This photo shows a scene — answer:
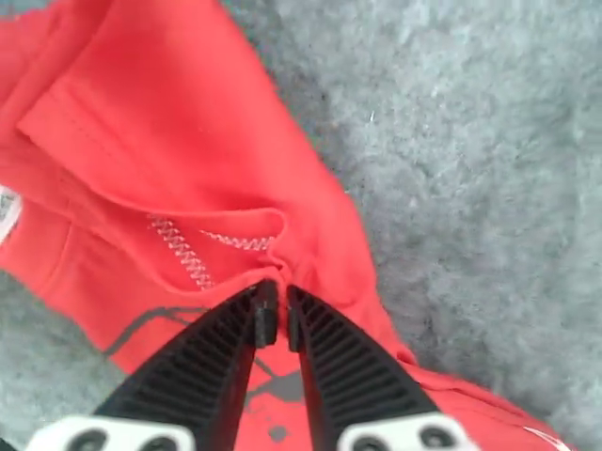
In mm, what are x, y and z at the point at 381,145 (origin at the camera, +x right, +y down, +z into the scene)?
(30, -26, 149)

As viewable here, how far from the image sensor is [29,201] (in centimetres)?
14.8

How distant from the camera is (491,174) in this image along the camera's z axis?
0.503 ft

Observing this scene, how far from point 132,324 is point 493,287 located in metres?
0.146

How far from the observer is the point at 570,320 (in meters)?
0.182

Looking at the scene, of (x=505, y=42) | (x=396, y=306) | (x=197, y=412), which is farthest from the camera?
(x=396, y=306)

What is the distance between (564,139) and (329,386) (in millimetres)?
120

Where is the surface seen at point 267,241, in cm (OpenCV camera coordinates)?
(-1.0, 0.8, 15.1)

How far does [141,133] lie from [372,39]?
0.261ft

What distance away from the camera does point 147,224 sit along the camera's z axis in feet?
0.499

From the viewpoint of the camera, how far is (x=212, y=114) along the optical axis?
0.443 ft

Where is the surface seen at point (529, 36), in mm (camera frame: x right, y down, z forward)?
(72, -57, 133)

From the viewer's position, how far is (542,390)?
0.654 feet

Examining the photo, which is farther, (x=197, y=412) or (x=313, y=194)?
(x=313, y=194)

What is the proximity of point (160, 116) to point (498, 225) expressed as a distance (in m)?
0.127

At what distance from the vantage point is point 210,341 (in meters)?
0.101

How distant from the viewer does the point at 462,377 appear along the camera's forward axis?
0.647 ft

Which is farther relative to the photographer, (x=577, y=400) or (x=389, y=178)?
(x=577, y=400)

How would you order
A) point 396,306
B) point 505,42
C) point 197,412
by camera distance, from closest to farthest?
1. point 197,412
2. point 505,42
3. point 396,306

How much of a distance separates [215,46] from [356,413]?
0.104 meters

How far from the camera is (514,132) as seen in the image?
0.147 metres

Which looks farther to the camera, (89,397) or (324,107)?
(89,397)

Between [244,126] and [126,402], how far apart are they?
0.281 feet
